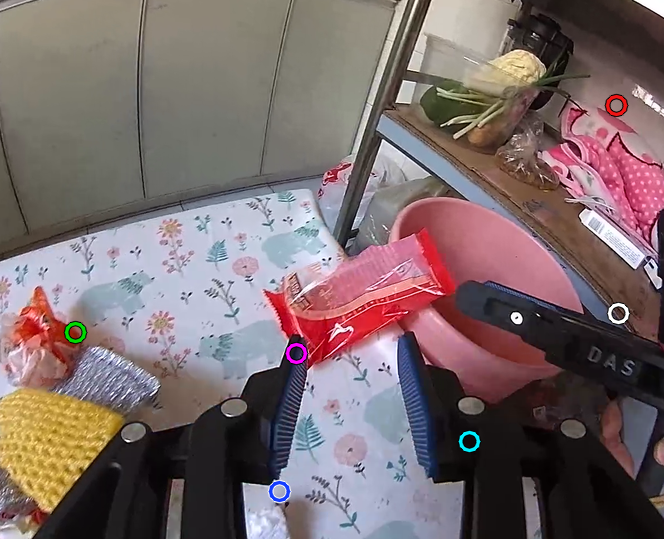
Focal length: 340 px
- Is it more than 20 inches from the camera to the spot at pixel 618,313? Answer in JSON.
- {"result": false}
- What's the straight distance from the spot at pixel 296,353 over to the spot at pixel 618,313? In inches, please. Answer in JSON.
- {"result_in": 16.8}
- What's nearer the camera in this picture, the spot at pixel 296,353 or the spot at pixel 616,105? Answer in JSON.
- {"result": "spot at pixel 296,353"}
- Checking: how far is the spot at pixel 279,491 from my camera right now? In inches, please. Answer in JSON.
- {"result_in": 6.7}
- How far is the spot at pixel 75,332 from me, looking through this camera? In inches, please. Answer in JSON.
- {"result_in": 7.3}
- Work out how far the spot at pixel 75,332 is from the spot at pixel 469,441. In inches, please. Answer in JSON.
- {"result_in": 9.4}
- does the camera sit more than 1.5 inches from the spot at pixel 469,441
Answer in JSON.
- {"result": true}
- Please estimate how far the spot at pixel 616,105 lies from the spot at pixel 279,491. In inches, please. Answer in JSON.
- {"result_in": 34.1}
